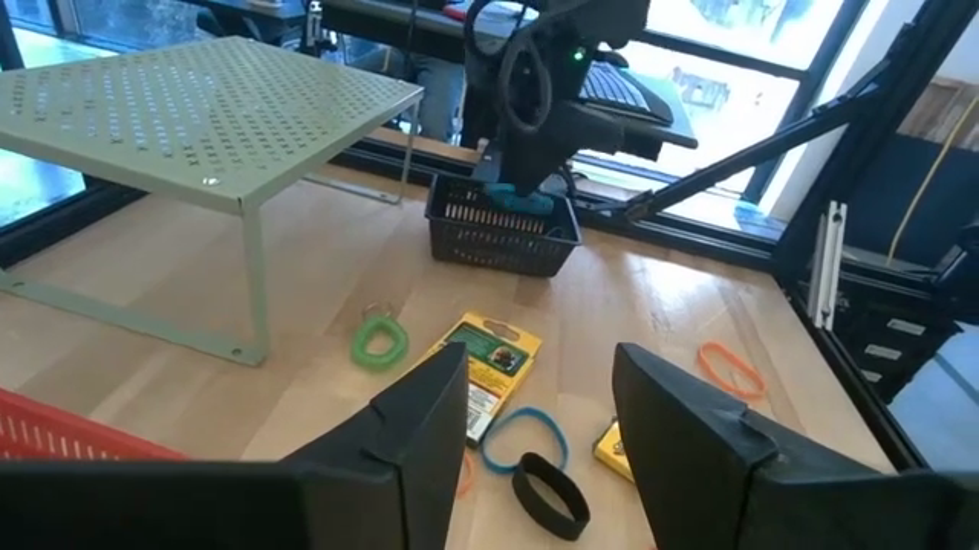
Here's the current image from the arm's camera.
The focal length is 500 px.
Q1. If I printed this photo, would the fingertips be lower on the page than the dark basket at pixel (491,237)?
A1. Yes.

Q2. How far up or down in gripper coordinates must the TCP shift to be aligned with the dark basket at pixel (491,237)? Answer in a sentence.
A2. The up/down move of the end effector in its own frame that lines it up with the dark basket at pixel (491,237) is 2.7 in down.

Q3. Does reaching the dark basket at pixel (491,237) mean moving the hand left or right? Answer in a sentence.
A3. From the hand's current position, the dark basket at pixel (491,237) is to the left.

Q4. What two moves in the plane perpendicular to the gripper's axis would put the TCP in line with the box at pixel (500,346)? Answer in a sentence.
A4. To center the box at pixel (500,346) on the tool axis, the gripper moves 0.2 in left and 5.1 in down.

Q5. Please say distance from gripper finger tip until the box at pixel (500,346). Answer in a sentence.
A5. The box at pixel (500,346) sits 11.4 in from the gripper's fingertips.

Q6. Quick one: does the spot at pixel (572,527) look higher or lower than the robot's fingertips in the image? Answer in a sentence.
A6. In the image, the spot at pixel (572,527) appears lower than the robot's fingertips.

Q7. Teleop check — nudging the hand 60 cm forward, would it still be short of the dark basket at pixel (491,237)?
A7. no

